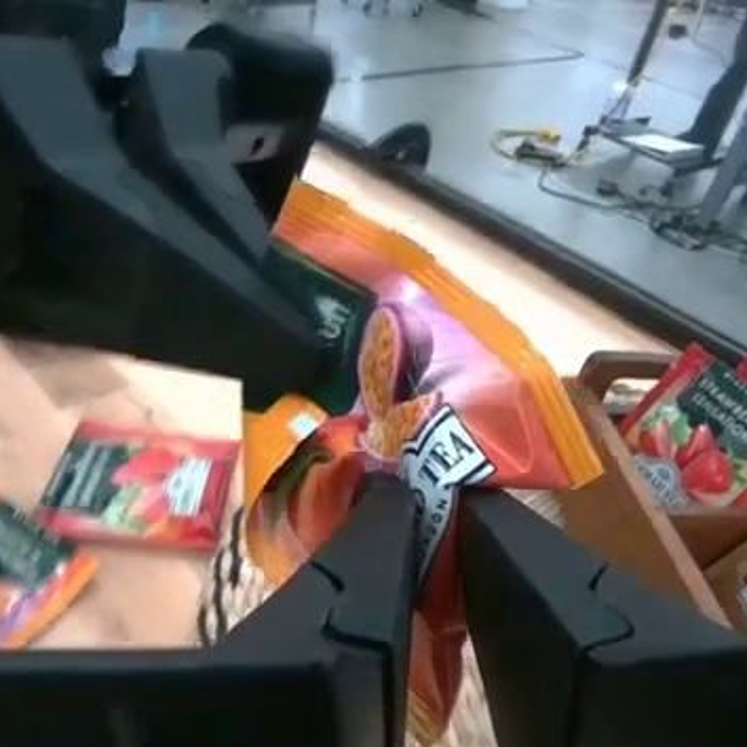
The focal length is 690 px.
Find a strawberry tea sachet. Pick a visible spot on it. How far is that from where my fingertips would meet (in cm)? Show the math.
Where the fingertips would meet: at (434, 500), depth ≈ 10.9 cm
Strawberry tea sachet: at (138, 488), depth ≈ 30.0 cm
Forward = object depth - fingertip depth = 30.0 - 10.9 = 19.1 cm
Right of the fingertips ≈ -11.1 cm
Down from the fingertips ≈ 2.7 cm
Straight-line distance = √(forward² + right² + down²) = √(19.1² + (-11.1)² + 2.7²) = 22.3 cm
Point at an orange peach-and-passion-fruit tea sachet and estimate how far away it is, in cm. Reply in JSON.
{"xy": [442, 410], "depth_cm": 10.2}
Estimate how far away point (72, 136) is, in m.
0.123
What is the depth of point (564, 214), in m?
2.785
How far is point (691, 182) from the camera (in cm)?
307.4
